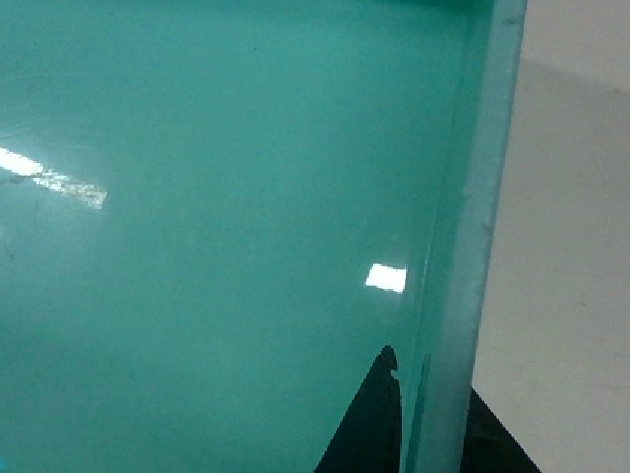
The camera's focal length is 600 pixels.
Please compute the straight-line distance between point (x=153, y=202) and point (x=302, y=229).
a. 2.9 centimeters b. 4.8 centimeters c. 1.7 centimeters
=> b
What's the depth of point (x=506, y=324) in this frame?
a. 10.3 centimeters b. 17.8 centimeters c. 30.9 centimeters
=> b
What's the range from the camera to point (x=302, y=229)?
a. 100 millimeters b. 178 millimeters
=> b
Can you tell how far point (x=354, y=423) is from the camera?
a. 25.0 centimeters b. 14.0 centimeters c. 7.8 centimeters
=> c
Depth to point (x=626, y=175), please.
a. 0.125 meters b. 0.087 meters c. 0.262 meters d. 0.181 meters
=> d
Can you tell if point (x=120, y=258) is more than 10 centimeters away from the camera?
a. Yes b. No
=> a
